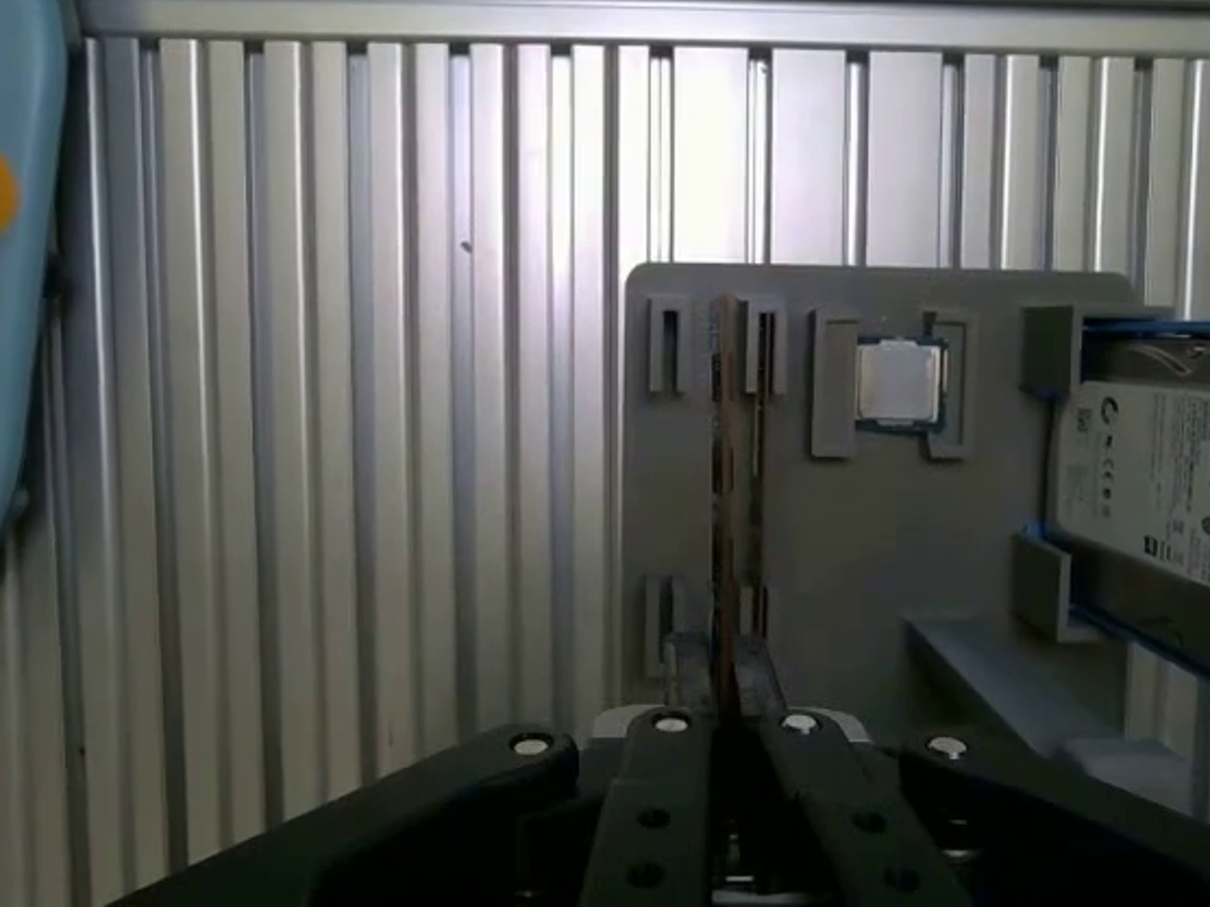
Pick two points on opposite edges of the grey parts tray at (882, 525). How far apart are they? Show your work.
True span ≈ 18.7 cm
Opposite edges: (871, 729), (881, 270)
Apparent span = √((881 - 871)² + (729 - 270)²) = 459 px
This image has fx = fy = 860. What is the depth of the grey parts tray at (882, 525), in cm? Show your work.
Distance from the camera = focal length × true span / apparent span = 860 × 18.7 / 459 = 35.0 cm
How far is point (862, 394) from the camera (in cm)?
33.6
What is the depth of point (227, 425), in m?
0.339
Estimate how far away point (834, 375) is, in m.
0.333
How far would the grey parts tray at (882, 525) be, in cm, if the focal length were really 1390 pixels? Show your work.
Distance from the camera = focal length × true span / apparent span = 1390 × 18.7 / 459 = 56.6 cm
